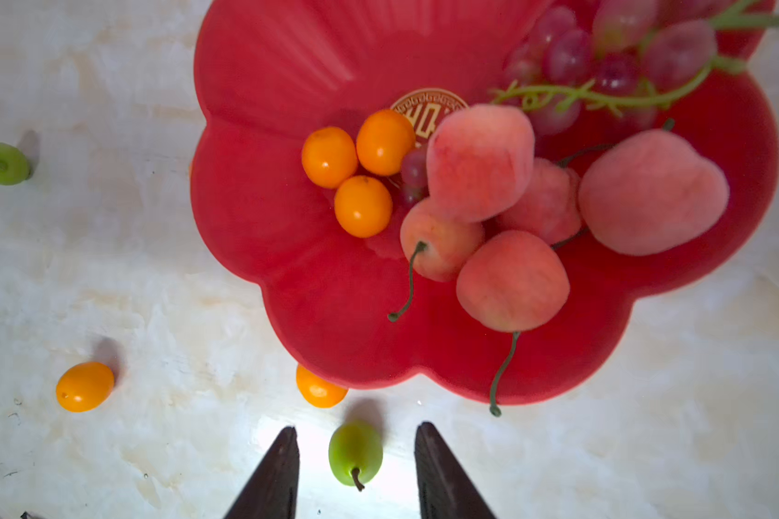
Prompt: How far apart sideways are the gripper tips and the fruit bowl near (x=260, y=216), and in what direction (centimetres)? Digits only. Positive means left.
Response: +5.3

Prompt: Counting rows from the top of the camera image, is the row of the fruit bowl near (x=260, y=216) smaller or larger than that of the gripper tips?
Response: smaller

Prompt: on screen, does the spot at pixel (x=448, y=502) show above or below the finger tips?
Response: below

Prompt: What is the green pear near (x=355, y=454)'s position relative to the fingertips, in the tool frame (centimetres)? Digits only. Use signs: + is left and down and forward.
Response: [+0.0, +7.4, +4.5]

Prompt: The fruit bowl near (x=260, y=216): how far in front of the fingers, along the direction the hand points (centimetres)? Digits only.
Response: 11.0

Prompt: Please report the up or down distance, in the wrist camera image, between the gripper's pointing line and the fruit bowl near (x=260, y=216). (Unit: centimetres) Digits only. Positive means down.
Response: -3.0

